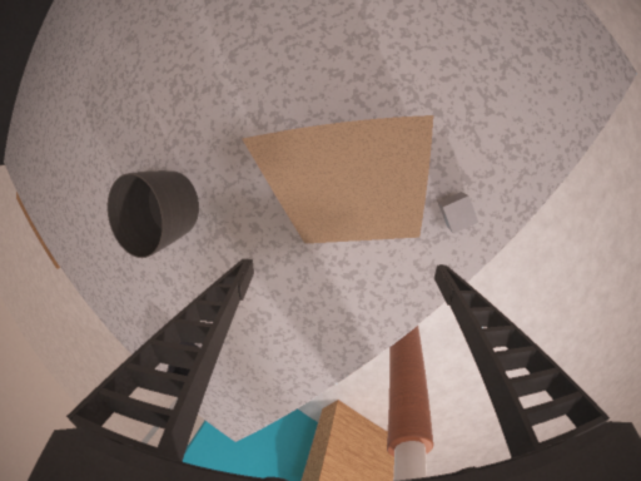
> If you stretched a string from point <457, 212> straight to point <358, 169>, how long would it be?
130 millimetres
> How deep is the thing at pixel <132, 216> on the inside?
82 millimetres
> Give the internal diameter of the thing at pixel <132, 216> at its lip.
108 millimetres
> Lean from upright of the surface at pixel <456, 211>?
89°
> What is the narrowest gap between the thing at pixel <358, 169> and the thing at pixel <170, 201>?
143 millimetres
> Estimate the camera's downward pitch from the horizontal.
69°
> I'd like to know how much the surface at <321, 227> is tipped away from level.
46°
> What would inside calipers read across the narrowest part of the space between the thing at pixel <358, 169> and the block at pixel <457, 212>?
23 millimetres
